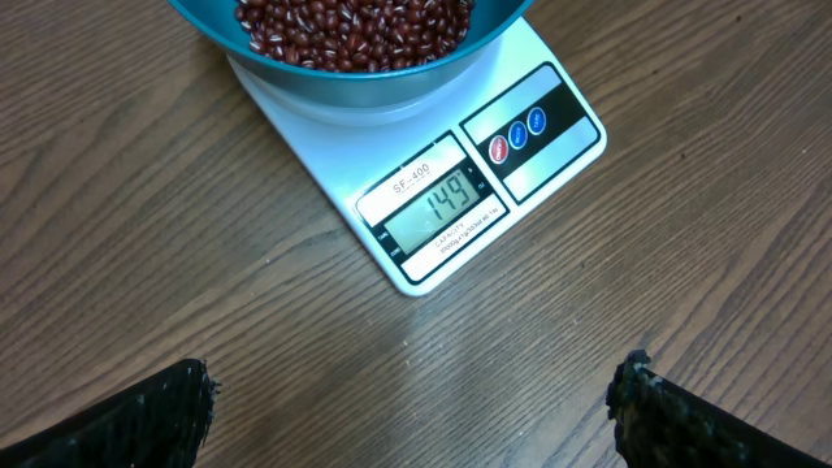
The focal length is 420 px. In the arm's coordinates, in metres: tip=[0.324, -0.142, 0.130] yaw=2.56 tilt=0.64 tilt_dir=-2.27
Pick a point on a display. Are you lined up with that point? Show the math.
Display: at (451, 195)
Going straight down, the gripper lands at: (394, 340)
Error right in the image ≈ 0.028 m
Error up in the image ≈ 0.077 m
Image right, in the arm's axes = (cos(yaw), sin(yaw)) = (cos(2.56), sin(2.56)) = (-0.836, 0.549)
Image up, in the arm's axes = (-sin(yaw), cos(yaw)) = (-0.549, -0.836)
Move = error right × image right + error up × image up = 0.028 × (-0.836, 0.549) + 0.077 × (-0.549, -0.836) = (-0.066, -0.049) m
Goal = tip + move = (0.324, -0.142) + (-0.066, -0.049) = (0.258, -0.191) m
Length of the move = √((-0.066)² + (-0.049)²) = 0.082 m
Lined up (within 0.02 m)? 0.082 ≥ 0.02, so no
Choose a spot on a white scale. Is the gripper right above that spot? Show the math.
White scale: at (434, 168)
Going straight down, the gripper lands at: (394, 340)
Error right in the image ≈ 0.019 m
Error up in the image ≈ 0.091 m
Image right, in the arm's axes = (cos(yaw), sin(yaw)) = (cos(2.56), sin(2.56)) = (-0.836, 0.549)
Image up, in the arm's axes = (-sin(yaw), cos(yaw)) = (-0.549, -0.836)
Move = error right × image right + error up × image up = 0.019 × (-0.836, 0.549) + 0.091 × (-0.549, -0.836) = (-0.066, -0.066) m
Goal = tip + move = (0.324, -0.142) + (-0.066, -0.066) = (0.258, -0.208) m
Length of the move = √((-0.066)² + (-0.066)²) = 0.093 m
Lined up (within 0.02 m)? 0.093 ≥ 0.02, so no
